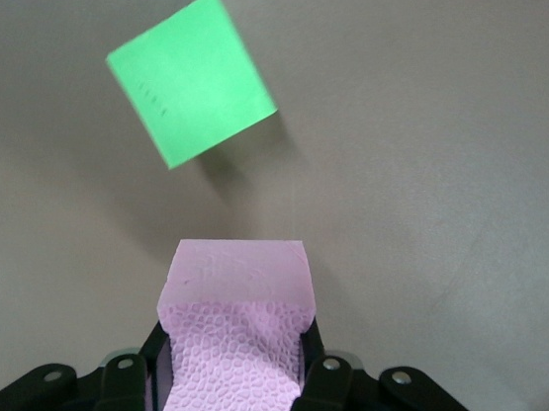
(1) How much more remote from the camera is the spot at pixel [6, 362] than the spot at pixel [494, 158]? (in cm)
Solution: 5.0 centimetres
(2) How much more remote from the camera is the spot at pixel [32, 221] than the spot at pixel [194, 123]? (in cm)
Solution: 7.9 centimetres
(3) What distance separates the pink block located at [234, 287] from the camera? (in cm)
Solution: 14.3 centimetres
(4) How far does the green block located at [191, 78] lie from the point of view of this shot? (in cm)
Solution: 17.7 centimetres
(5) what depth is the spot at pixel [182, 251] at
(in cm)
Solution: 16.8 centimetres
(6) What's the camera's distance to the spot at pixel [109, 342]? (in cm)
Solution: 28.3 centimetres
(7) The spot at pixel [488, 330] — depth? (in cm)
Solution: 26.9 centimetres
